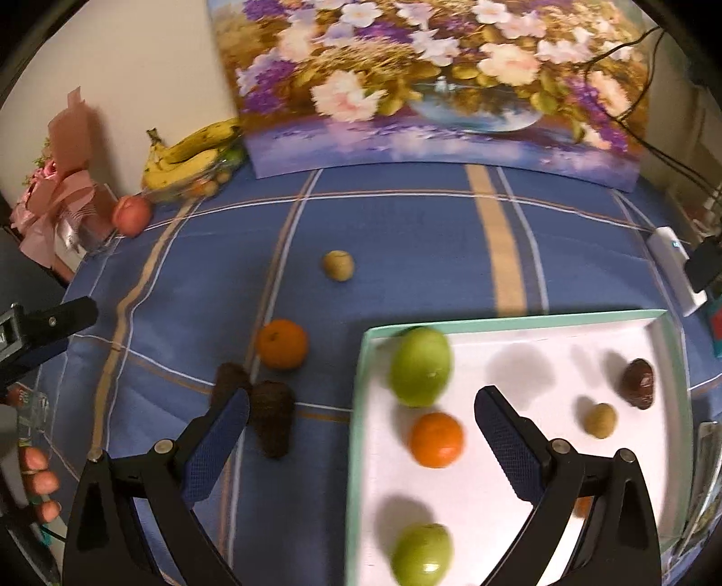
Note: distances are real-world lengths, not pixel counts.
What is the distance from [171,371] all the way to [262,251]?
15.5cm

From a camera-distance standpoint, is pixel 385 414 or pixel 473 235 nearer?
pixel 385 414

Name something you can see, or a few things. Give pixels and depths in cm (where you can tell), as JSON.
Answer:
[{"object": "dark brown fruit", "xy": [638, 383]}, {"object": "small tan fruit", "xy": [338, 265], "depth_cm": 22.2}]

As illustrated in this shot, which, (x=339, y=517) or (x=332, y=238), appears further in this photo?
(x=332, y=238)

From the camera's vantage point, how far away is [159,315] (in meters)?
0.258

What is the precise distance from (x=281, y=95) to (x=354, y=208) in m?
0.185

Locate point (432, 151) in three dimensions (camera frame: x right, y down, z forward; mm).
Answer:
(91, -195, 294)

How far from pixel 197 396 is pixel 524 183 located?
1.361ft

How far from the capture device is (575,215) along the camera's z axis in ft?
0.759

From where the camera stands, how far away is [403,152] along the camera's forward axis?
30.2cm

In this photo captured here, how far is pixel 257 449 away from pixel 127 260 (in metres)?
0.396

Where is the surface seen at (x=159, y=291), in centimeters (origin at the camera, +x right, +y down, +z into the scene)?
(-24.8, -2.2, 27.7)

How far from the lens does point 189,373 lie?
21.7 centimetres

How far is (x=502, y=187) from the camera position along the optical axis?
26.5 centimetres

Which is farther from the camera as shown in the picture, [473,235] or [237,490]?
[473,235]

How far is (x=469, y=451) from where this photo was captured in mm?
154

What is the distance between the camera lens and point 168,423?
0.639ft

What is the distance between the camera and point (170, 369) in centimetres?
22.2
